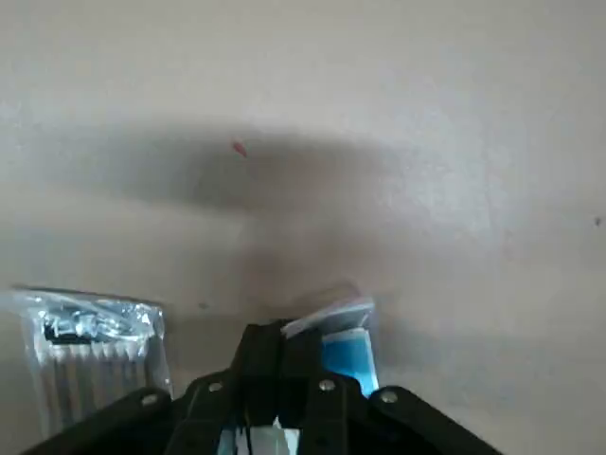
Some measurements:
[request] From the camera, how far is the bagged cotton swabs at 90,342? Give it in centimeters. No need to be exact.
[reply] Roughly 18 centimeters.
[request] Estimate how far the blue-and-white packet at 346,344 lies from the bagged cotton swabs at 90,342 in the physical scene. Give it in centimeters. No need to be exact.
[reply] About 13 centimeters.
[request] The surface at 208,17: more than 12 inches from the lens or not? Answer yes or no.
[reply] No
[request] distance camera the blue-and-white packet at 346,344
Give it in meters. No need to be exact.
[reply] Looks like 0.18 meters.
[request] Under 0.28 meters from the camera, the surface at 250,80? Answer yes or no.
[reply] Yes
